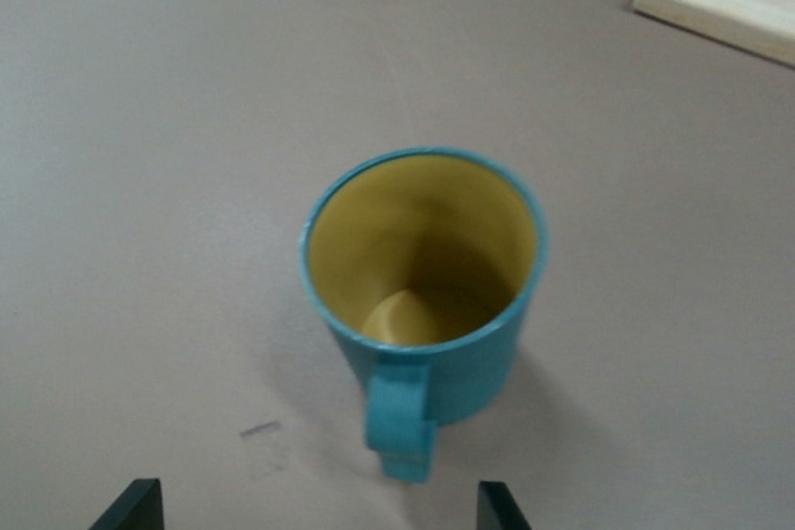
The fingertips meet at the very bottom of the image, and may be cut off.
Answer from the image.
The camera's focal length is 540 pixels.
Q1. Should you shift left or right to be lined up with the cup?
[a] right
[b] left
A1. [a] right

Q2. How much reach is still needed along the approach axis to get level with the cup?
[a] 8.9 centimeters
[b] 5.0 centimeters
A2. [a] 8.9 centimeters

